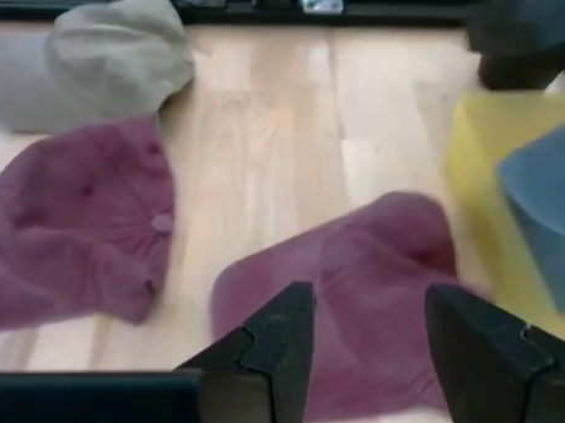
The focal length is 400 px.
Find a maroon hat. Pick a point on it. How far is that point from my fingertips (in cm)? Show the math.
Where the fingertips would meet: at (370, 292), depth: about 10.9 cm
Maroon hat: at (19, 280), depth: about 27.0 cm
Ahead = object depth - fingertip depth = 27.0 - 10.9 = 16.1 cm
Right of the fingertips: about -22.5 cm
Down from the fingertips: about 2.0 cm
Straight-line distance = sqrt(ahead^2 + right^2 + down^2) = sqrt(16.1^2 + (-22.5)^2 + 2.0^2) = 27.7 cm
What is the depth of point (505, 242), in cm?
30.8
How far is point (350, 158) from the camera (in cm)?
39.5
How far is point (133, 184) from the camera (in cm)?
34.5
